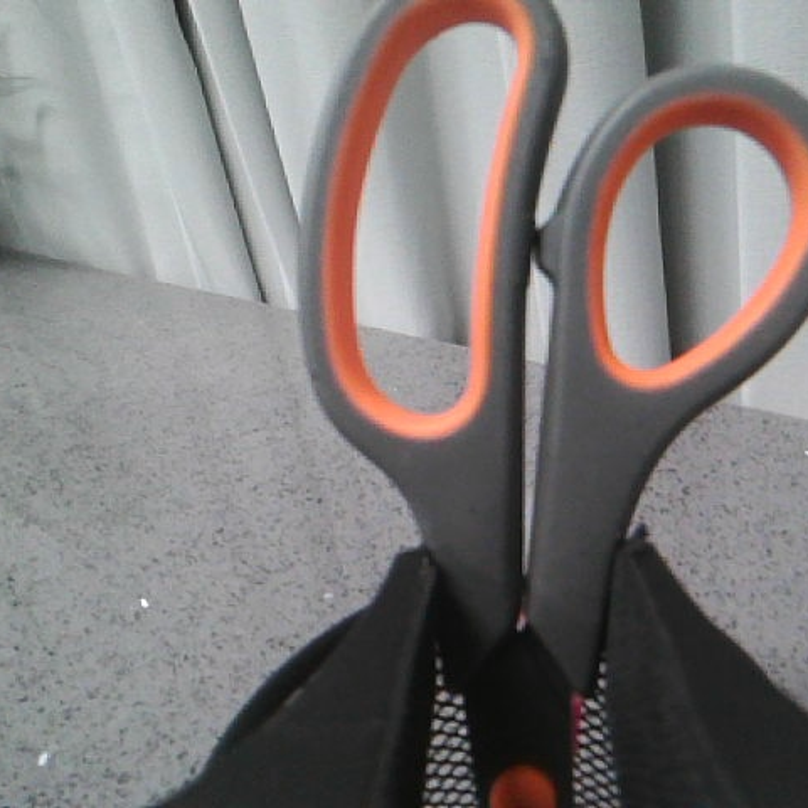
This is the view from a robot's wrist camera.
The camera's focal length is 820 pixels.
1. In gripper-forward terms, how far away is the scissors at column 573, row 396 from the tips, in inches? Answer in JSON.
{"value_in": 0.4}
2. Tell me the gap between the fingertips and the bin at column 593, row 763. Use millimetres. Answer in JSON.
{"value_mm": 39}
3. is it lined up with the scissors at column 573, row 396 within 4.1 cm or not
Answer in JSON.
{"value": true}
